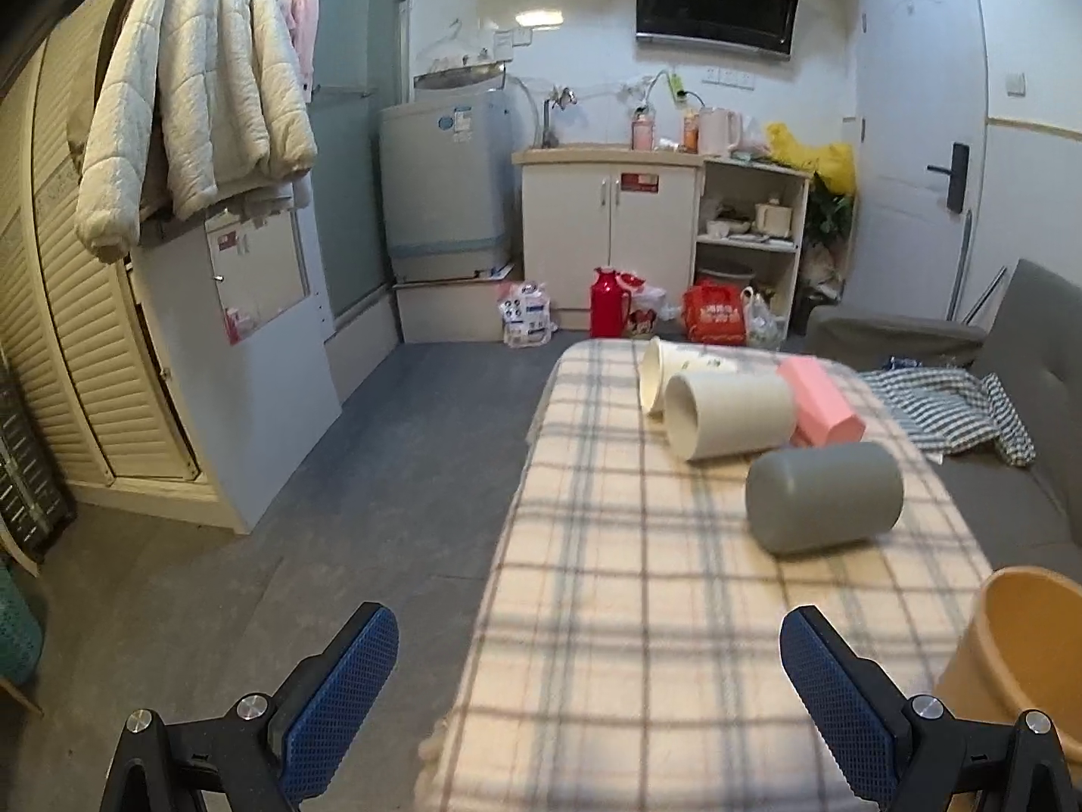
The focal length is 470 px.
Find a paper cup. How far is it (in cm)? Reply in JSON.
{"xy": [716, 413], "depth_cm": 35.1}
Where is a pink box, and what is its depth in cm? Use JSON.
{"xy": [830, 420], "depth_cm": 37.0}
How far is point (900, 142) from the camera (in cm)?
119.5
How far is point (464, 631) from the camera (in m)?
0.838
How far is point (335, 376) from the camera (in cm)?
145.4
